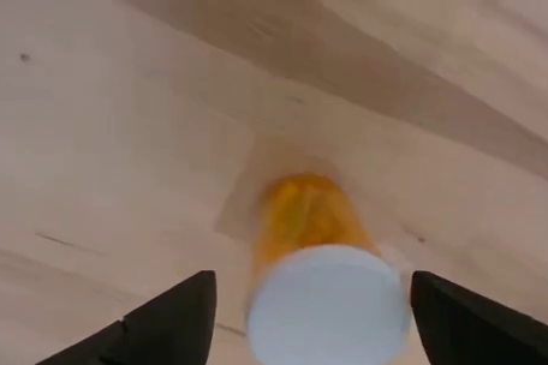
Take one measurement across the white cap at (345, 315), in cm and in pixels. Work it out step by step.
True size ≈ 4.3 cm
Endpoints: (249, 315), (410, 315)
Size in the image = 410 − 249 = 161 px
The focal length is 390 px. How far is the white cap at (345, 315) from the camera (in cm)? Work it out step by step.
Depth = focal length × true size ÷ size in the image = 390 × 4.3 ÷ 161 = 10.4 cm
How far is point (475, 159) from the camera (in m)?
0.157
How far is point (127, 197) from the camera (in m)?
0.158
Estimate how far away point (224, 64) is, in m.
0.136
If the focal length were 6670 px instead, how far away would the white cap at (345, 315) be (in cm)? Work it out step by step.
Depth = focal length × true size ÷ size in the image = 6670 × 4.3 ÷ 161 = 178.1 cm
